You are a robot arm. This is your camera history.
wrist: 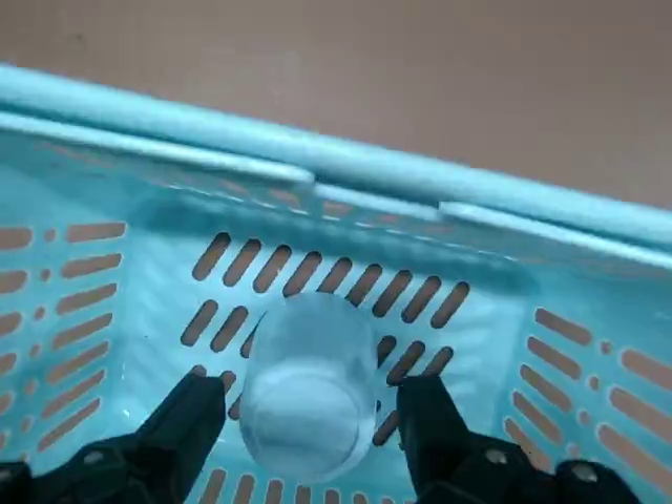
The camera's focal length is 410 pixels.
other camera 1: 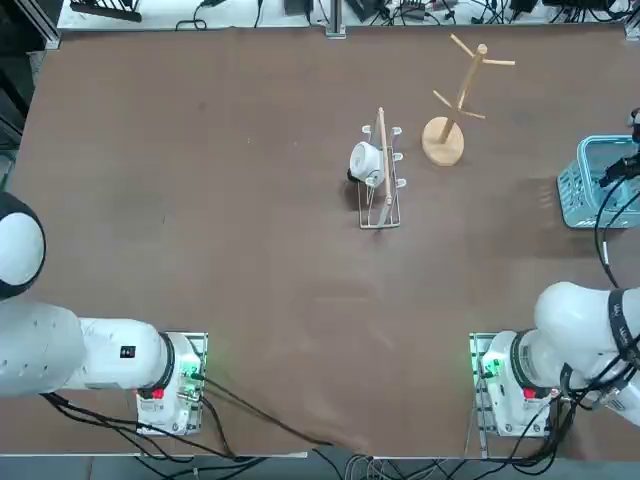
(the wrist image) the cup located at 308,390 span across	5.7 cm
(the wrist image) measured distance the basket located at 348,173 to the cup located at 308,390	9.9 cm
